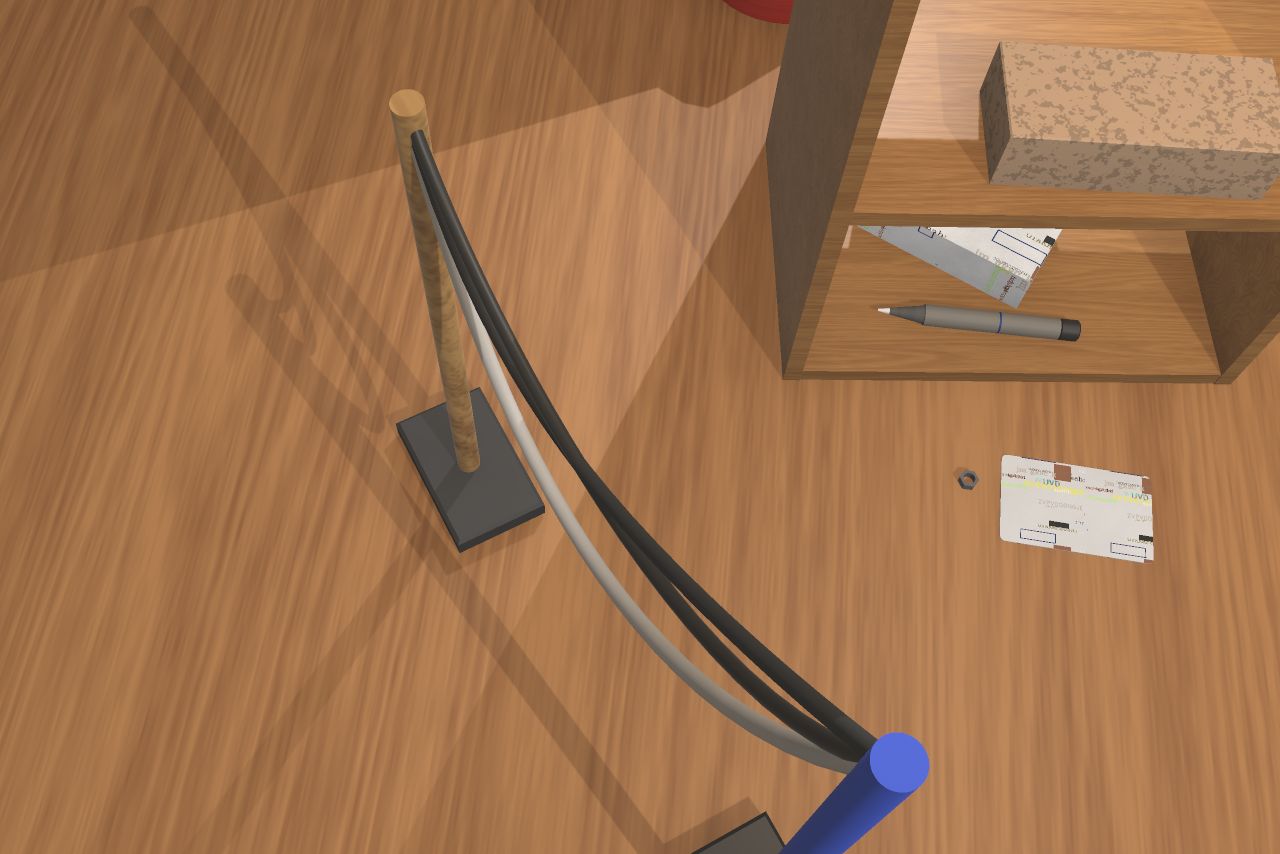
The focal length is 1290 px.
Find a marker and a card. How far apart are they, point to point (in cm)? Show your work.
Marker: pixel (989, 321), depth ≈ 76.0 cm
Card: pixel (1076, 509), depth ≈ 73.0 cm
Offset in the image plane ≈ 11.6 cm
Depth offset = 76.0 - 73.0 = 3.0 cm
Straight-line distance = √(offset in the image plane² + depth offset²) = √(11.6² + 3.0²) = 12.0 cm
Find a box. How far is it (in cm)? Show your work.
Pixel: (1131, 121)
Edges: (1126, 191), (1134, 50)
Size in the image = √((1134 - 1126)² + (191 - 50)²) = 141 px
Actual size ≈ 6.7 cm
Distance = focal length · actual size / size in the image = 1290 · 6.7 / 141 = 61.3 cm
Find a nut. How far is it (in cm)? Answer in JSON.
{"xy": [969, 475], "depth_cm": 73.5}
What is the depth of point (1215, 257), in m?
0.772
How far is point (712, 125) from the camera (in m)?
0.846
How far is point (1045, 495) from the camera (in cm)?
73.3
